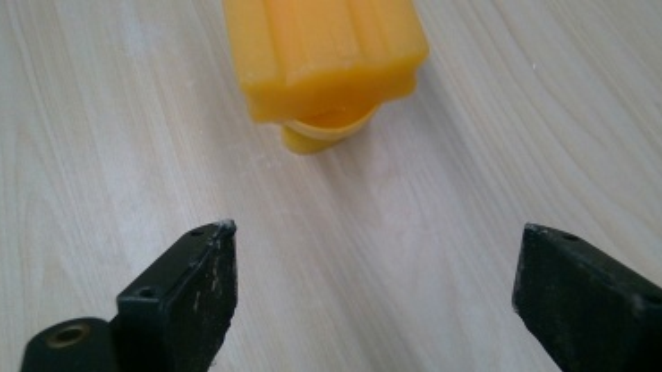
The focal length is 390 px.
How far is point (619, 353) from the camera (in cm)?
6.6
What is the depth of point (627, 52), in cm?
25.0
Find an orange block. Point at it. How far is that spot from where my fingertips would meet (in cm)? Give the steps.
Where the fingertips would meet: at (368, 237), depth ≈ 11.2 cm
Orange block: at (322, 58), depth ≈ 13.8 cm
Forward = object depth - fingertip depth = 13.8 - 11.2 = 2.6 cm
Right of the fingertips ≈ -1.4 cm
Down from the fingertips ≈ -6.2 cm
Straight-line distance = √(forward² + right² + down²) = √(2.6² + (-1.4)² + (-6.2)²) = 6.9 cm
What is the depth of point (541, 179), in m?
0.223
